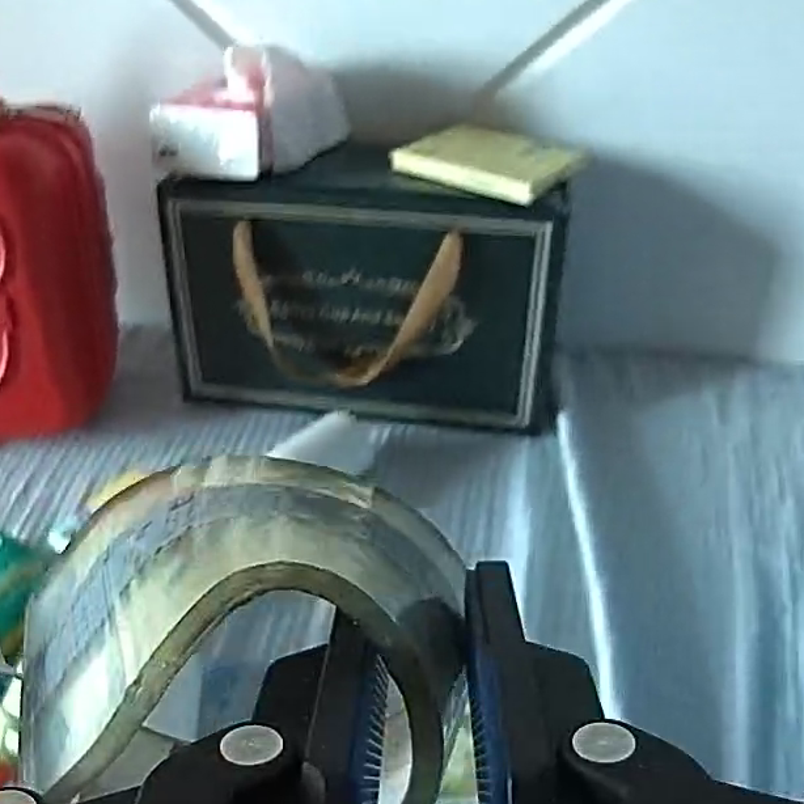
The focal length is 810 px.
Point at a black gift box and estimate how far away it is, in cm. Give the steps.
Location: (410, 300)
Opposite edges: (165, 261), (557, 300)
Size in the image = sqrt((557 - 165)^2 + (300 - 261)^2) = 394 px
Real size: about 27.5 cm
Distance from the camera = focal length * real size / size in the image = 810 * 27.5 / 394 = 56.5 cm
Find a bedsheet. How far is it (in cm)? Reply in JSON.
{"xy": [678, 542], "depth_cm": 50.0}
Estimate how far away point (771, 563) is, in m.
0.483
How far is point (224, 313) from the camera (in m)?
0.566
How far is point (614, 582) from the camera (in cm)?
46.8
